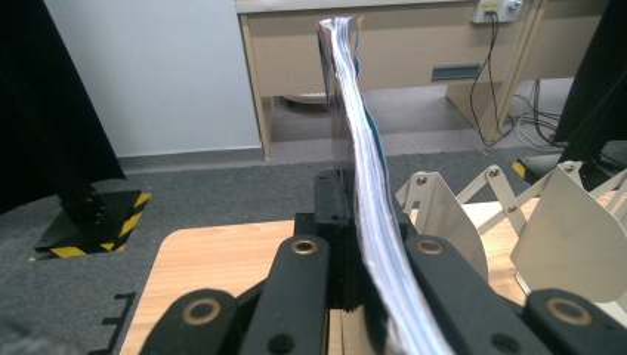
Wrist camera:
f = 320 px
The distance from the camera to point x=96, y=203 minus the distance to the rack at x=570, y=228 comes out to 1.06 meters.
Point x=3, y=45 is at a depth of 0.96 meters.
Point x=534, y=181 is at a depth of 1.44 meters.
Point x=290, y=167 and the rack at x=570, y=228 sit about 1.37 meters from each other.
The z-distance from the camera to point x=132, y=98 is 1.41 meters.
Measured from the camera, point x=290, y=167 is 1.60 meters away.
